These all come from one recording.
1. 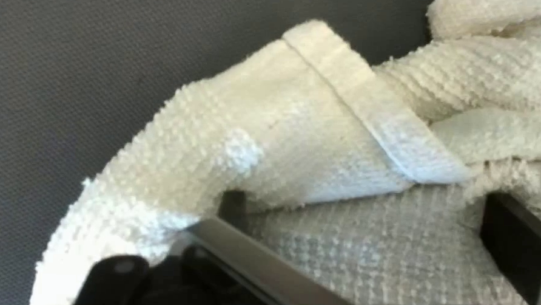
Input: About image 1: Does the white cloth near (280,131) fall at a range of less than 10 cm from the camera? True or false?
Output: False.
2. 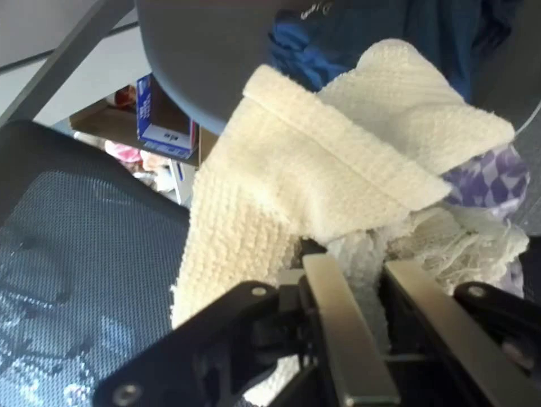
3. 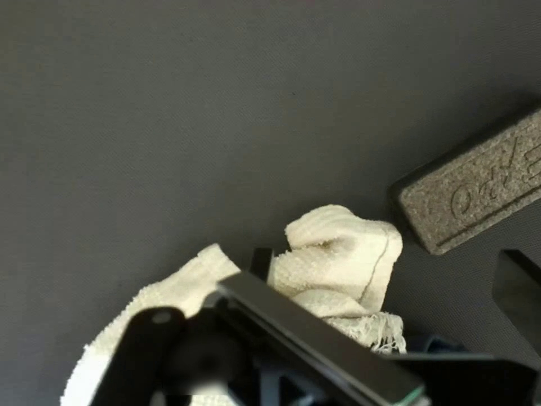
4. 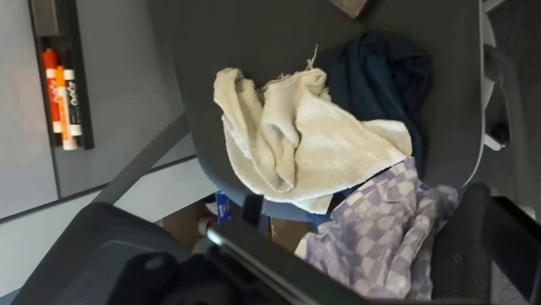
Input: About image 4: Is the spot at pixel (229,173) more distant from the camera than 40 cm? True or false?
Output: True.
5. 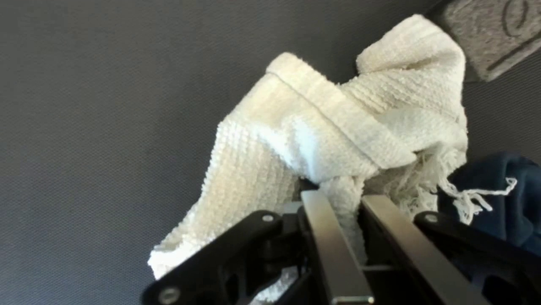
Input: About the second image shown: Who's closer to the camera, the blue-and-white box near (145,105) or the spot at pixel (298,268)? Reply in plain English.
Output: Between the blue-and-white box near (145,105) and the spot at pixel (298,268), the one closer to the camera is the spot at pixel (298,268).
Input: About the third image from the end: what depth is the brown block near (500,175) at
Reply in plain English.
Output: In camera coordinates, the brown block near (500,175) has a depth of 24.4 cm.
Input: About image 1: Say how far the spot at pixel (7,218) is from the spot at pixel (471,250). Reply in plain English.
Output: In the real scene, the spot at pixel (7,218) and the spot at pixel (471,250) are separated by 16.6 cm, point to point.
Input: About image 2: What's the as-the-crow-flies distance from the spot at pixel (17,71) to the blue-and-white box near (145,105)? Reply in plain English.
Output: The straight-line distance between the spot at pixel (17,71) and the blue-and-white box near (145,105) is 68.1 cm.
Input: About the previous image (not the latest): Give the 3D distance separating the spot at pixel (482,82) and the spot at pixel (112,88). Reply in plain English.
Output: The vector from the spot at pixel (482,82) to the spot at pixel (112,88) has a length of 58.3 cm.
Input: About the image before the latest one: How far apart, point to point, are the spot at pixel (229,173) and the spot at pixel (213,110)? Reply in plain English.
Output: distance from the spot at pixel (229,173) to the spot at pixel (213,110) is roughly 11.0 cm
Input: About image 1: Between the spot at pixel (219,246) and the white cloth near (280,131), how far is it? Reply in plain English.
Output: The actual distance between the white cloth near (280,131) and the spot at pixel (219,246) is close to 4.2 cm.
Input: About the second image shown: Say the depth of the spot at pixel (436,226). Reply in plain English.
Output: Seen from the camera, the spot at pixel (436,226) lies at a depth of 14.8 cm.
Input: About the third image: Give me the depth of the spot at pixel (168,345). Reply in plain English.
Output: From where the picture was taken, the spot at pixel (168,345) is about 9.6 cm away.
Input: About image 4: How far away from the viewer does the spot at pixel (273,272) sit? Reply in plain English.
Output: From where the picture was taken, the spot at pixel (273,272) is about 9.5 cm away.
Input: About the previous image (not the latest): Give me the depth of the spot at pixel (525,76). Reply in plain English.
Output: Judging by eye, the spot at pixel (525,76) is 112.3 cm from the camera.
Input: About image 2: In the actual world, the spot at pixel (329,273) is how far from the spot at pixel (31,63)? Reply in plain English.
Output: The straight-line distance between the spot at pixel (329,273) and the spot at pixel (31,63) is 57.1 cm.
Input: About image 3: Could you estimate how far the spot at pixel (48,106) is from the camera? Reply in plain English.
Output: Looking through the camera, the spot at pixel (48,106) is about 25.5 cm away.
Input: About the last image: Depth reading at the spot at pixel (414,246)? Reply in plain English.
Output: The camera sees the spot at pixel (414,246) at a depth of 9.6 cm.
